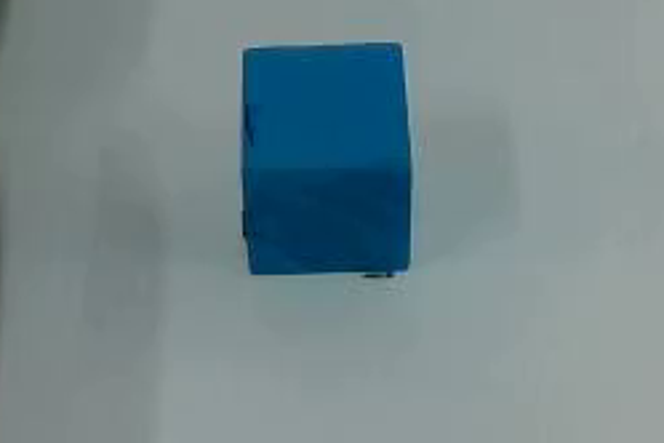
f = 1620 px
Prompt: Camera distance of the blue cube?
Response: 454 mm

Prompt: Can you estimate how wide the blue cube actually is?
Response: 46 mm

